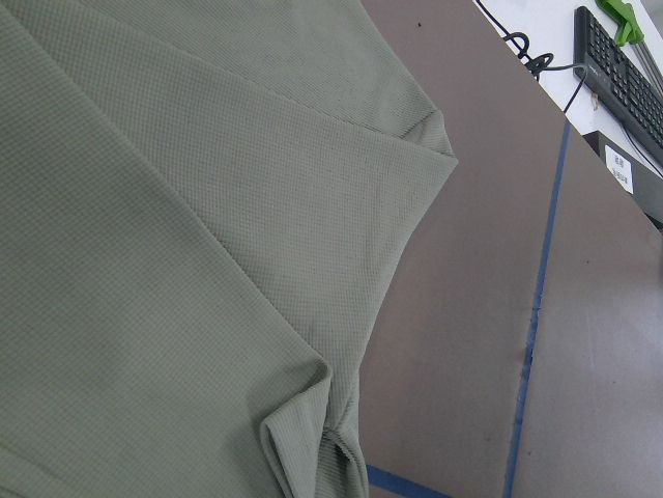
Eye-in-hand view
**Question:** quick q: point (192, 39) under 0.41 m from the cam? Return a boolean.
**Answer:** True

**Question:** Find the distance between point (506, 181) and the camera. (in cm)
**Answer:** Roughly 42.7 cm.

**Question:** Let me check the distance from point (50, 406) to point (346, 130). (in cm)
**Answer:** approx 22.6 cm

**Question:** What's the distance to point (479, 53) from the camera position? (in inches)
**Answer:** 17.0 in from the camera.

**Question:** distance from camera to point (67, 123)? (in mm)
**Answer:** Somewhere near 214 mm.

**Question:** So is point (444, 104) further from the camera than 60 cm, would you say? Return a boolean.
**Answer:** False

